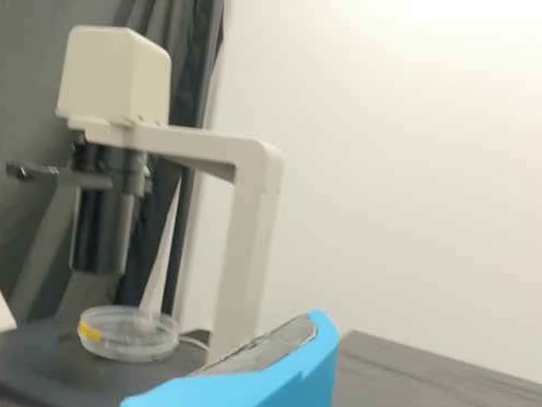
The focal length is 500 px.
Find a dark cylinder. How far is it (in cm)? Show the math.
Location: (105, 214)
Opposite edges: (95, 274), (110, 147)
Span in the image = √((110 − 95)² + (274 − 147)²) = 128 px
Real span ≈ 10.2 cm
Depth = focal length × real span ÷ span in the image = 500 × 10.2 ÷ 128 = 39.8 cm
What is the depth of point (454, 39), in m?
0.885
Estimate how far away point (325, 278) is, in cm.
98.6
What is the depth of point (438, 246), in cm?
90.1
